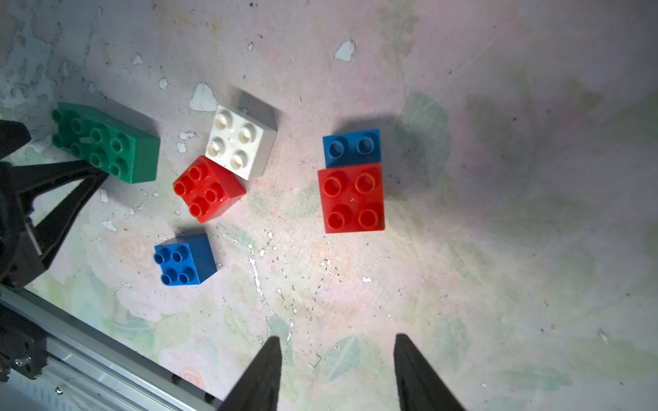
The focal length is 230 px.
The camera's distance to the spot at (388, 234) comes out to 0.158 metres.
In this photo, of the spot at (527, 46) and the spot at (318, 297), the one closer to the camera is the spot at (527, 46).
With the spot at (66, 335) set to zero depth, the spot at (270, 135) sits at -0.108 metres.
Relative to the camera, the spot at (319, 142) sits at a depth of 0.154 metres.
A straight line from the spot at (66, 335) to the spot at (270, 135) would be 0.328 metres long.
